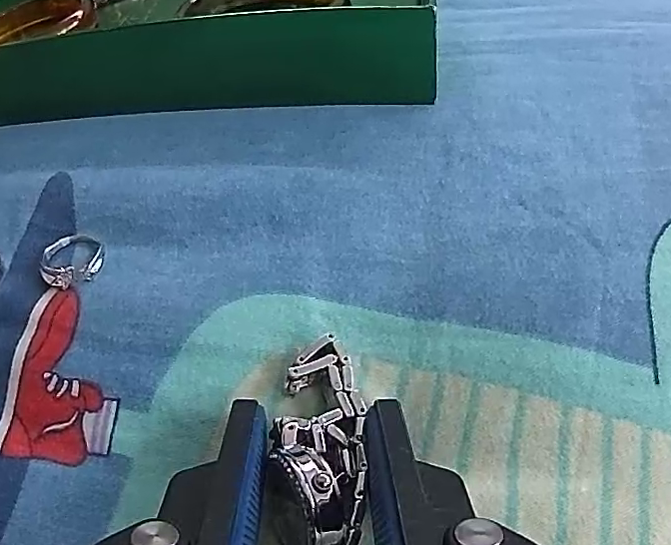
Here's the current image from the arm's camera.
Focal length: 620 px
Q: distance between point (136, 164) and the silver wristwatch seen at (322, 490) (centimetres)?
Roughly 12.3 cm.

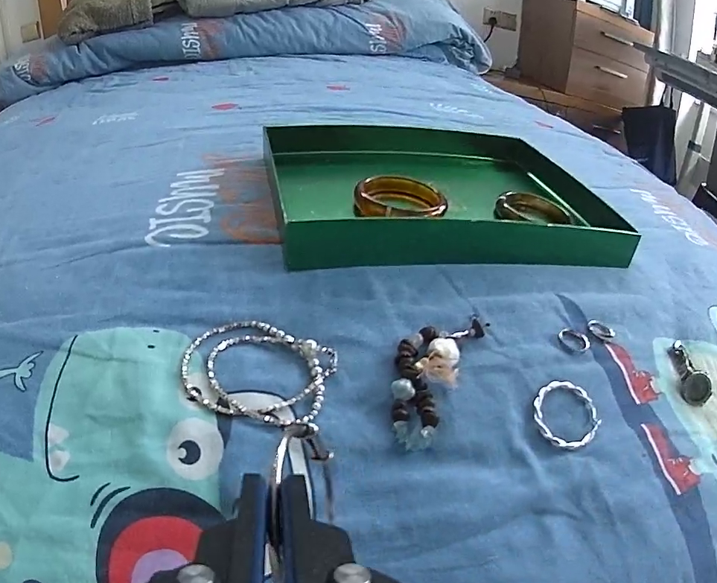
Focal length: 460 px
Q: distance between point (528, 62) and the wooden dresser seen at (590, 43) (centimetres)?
Roughly 36.9 cm.

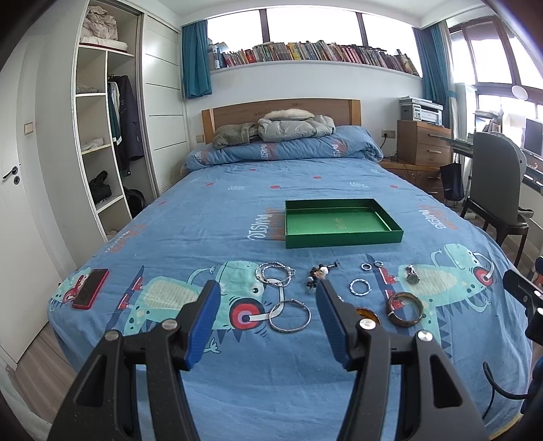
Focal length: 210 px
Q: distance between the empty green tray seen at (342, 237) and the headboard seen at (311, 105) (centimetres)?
Roughly 174.5 cm.

